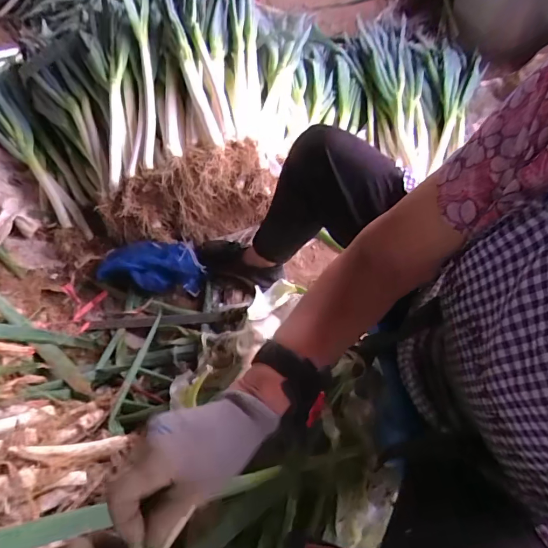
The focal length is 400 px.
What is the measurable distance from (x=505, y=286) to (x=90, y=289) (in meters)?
0.92

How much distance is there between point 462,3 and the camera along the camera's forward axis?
57.47 inches

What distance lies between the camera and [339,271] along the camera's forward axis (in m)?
0.37

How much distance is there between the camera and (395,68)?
1.29m

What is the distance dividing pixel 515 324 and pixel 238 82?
97.6 centimetres

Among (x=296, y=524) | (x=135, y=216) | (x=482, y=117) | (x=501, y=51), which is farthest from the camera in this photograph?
(x=501, y=51)

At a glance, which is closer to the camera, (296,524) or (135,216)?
(296,524)

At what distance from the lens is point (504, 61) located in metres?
1.36

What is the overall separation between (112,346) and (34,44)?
1.05 metres

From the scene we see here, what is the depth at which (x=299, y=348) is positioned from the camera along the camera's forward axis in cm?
35.0

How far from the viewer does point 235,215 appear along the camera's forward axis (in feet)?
3.16

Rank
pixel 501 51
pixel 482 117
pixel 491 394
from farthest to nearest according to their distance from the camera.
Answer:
pixel 501 51 → pixel 482 117 → pixel 491 394

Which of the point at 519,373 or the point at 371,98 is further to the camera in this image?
the point at 371,98

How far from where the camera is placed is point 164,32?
1041mm

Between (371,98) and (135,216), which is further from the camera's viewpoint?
(371,98)

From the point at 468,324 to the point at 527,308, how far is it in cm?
6.8

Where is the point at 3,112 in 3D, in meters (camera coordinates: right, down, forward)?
(-0.840, -0.502, 1.230)

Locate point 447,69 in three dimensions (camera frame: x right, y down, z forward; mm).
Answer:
(553, -652, 1265)

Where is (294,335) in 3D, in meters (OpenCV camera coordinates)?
(0.018, 0.055, 0.355)

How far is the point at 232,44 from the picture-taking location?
105.9 cm

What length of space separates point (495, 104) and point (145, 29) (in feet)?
3.56

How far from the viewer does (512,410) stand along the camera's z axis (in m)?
0.26

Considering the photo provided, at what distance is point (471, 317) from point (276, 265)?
581mm
